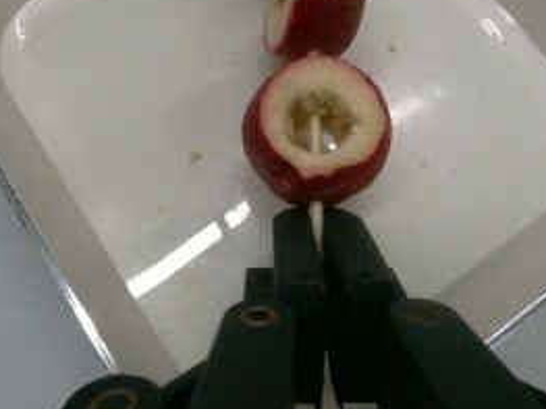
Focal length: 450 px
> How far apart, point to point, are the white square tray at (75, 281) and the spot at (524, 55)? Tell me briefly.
Approximately 13.7 cm.
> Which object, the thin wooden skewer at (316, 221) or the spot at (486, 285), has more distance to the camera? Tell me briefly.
I think the spot at (486, 285).
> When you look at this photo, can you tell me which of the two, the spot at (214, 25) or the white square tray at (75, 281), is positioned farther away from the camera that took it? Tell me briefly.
The more distant is the spot at (214, 25).
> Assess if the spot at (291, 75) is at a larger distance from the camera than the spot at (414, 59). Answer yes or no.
No
